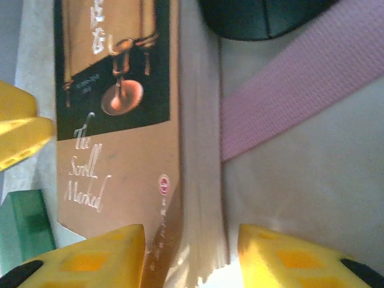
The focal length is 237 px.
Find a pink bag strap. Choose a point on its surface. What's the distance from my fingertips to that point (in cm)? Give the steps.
Where the fingertips would meet: pixel (193, 235), depth ≈ 9.3 cm
Pink bag strap: pixel (288, 90), depth ≈ 8.5 cm
Ahead = object depth - fingertip depth = 8.5 - 9.3 = -0.8 cm
Right of the fingertips ≈ 3.4 cm
Down from the fingertips ≈ -5.6 cm
Total distance = sqrt(ahead^2 + right^2 + down^2) = sqrt((-0.8)^2 + 3.4^2 + (-5.6)^2) = 6.6 cm
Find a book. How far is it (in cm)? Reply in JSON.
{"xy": [120, 90], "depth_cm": 12.0}
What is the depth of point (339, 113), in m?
0.076
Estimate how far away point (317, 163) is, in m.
0.080
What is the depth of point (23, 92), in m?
0.140
